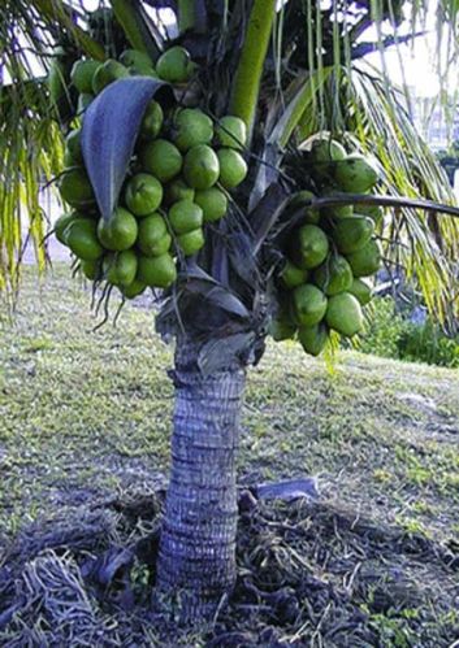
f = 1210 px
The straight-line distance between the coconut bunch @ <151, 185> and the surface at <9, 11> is 1.7 m.
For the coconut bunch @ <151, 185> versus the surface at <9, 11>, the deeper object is the surface at <9, 11>.
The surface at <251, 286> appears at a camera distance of 5.5 m.
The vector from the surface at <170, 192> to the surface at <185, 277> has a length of 0.5 m.
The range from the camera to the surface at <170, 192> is 4.8 m.
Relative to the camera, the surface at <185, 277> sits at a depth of 5.3 m.
